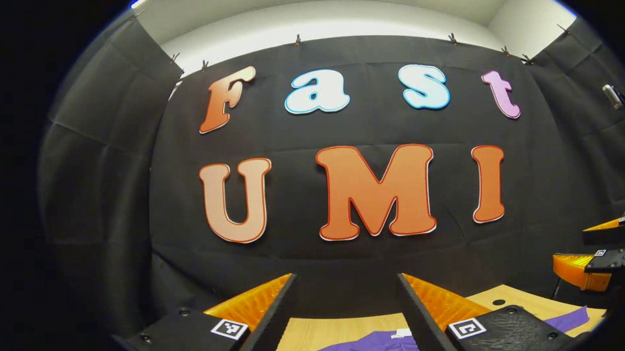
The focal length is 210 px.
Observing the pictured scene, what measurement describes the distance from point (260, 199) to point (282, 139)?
0.256 m

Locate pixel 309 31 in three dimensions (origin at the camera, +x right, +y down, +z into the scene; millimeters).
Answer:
(-59, -865, 854)

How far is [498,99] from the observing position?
0.586 m

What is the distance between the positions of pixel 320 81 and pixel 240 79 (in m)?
0.377

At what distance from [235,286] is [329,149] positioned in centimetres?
72.8

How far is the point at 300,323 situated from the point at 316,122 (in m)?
0.883

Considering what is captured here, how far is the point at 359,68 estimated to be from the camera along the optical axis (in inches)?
28.60

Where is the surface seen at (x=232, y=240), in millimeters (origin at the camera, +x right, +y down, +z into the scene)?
(-320, 277, 732)

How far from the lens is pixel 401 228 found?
615mm

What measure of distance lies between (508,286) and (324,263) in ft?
2.829

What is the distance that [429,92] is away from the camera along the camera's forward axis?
65.6 cm

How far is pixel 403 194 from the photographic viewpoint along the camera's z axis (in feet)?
2.048

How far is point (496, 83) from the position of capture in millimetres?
590

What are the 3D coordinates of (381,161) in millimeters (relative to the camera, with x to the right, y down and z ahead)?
(225, -53, 654)

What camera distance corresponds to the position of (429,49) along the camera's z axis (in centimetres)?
68.1

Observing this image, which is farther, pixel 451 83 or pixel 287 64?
pixel 287 64

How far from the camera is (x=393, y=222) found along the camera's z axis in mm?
622

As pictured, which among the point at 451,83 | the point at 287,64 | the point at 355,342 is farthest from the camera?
the point at 287,64

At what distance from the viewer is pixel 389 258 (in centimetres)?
61.9

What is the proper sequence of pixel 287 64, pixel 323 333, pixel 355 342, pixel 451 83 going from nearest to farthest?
1. pixel 355 342
2. pixel 323 333
3. pixel 451 83
4. pixel 287 64

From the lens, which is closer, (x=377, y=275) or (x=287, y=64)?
(x=377, y=275)

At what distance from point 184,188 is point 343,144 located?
28.12 inches

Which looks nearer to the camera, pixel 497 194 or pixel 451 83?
pixel 497 194
